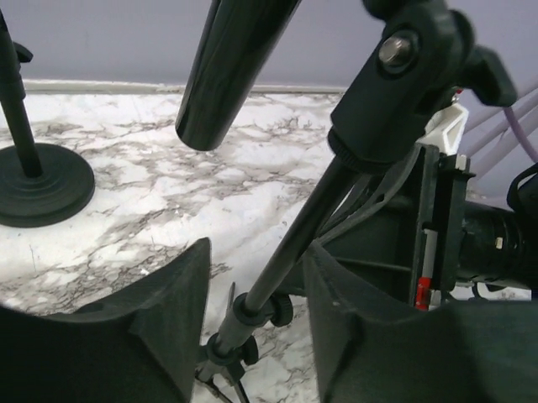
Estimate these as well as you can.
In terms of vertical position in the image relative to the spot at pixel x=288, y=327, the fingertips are further up.
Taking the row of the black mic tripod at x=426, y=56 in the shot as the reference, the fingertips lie below it.
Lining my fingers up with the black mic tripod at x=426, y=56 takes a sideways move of 4.6 centimeters right.
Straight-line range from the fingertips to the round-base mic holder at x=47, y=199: 29.2 centimeters.
